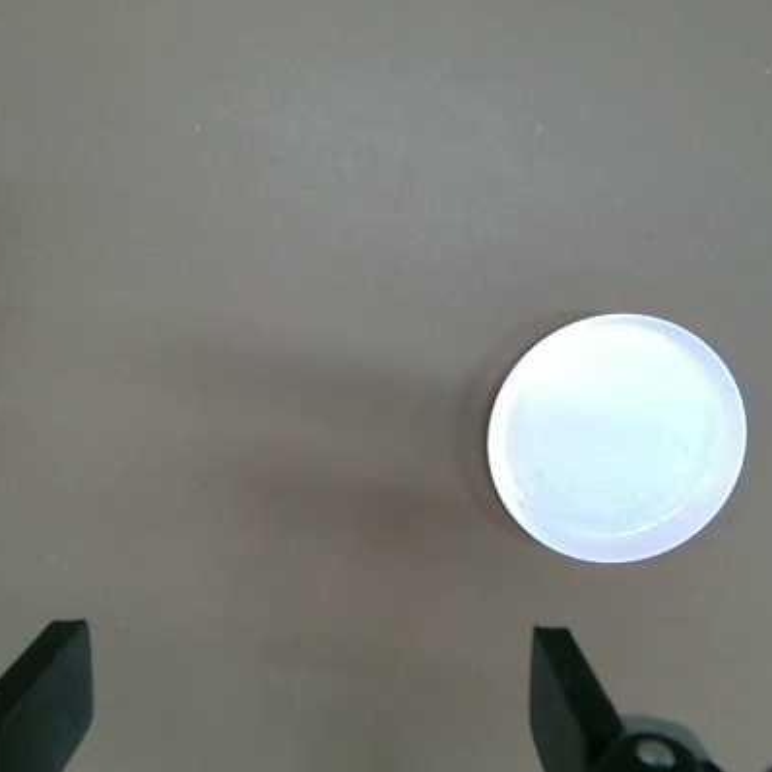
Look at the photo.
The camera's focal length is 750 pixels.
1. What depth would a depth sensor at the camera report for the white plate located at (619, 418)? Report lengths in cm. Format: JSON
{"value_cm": 55.3}
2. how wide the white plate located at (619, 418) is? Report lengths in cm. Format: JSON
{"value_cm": 18.6}
